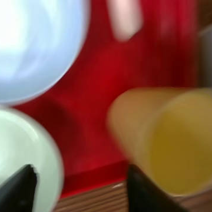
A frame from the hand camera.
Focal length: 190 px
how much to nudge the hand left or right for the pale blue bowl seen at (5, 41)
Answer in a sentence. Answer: The arm's lateral step to align the jaws with the pale blue bowl seen at (5, 41) is 64 millimeters to the left.
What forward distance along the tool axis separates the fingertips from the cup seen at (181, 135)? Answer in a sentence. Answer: Depth-wise, along the approach, the cup seen at (181, 135) lies in front of the fingers by 55 millimeters.
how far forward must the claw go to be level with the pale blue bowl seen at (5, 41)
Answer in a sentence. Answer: The remaining forward travel before the fingers are even with the pale blue bowl seen at (5, 41) is 99 millimeters.
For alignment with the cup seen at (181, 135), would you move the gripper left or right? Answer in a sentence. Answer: In this image, the cup seen at (181, 135) sits on the gripper's right.
